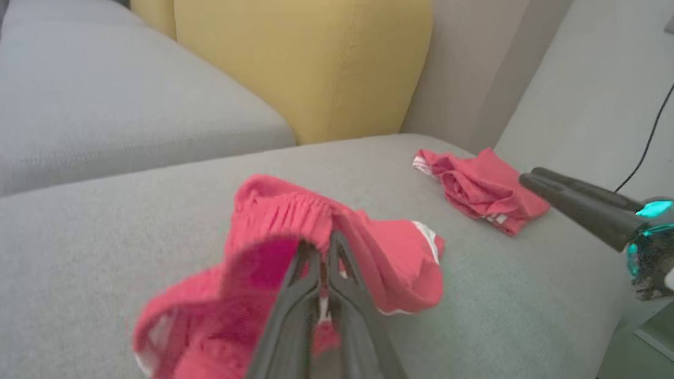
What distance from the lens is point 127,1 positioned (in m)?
1.790

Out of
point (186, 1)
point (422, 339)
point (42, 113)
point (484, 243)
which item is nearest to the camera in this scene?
point (422, 339)

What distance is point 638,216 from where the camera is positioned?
0.640 ft

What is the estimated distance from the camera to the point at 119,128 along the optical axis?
501 mm

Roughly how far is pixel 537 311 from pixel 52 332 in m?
0.443

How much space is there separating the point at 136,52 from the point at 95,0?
1.246 meters

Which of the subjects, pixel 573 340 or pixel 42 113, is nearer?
pixel 573 340

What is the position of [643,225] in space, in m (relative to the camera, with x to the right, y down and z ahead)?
(0.197, 0.023, 0.190)

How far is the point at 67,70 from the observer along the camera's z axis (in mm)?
631

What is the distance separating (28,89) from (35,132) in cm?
19.0

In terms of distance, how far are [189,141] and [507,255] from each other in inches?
21.86

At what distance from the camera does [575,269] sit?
0.406m

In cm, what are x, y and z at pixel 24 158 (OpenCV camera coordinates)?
(-46.6, -4.8, 40.8)

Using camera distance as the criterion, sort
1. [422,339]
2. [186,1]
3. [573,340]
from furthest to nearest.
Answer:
[186,1] > [573,340] > [422,339]

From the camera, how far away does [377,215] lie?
0.378 metres

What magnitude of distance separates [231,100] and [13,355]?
62.9 cm

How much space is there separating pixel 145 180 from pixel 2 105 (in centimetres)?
42.5

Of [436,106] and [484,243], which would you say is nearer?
[484,243]

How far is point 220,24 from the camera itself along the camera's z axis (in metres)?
0.994

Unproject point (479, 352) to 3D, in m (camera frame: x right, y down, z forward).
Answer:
(0.128, 0.146, 0.258)

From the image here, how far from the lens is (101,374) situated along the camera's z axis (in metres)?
0.169

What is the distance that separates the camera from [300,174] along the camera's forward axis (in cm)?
43.0

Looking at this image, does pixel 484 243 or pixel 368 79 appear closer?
pixel 484 243
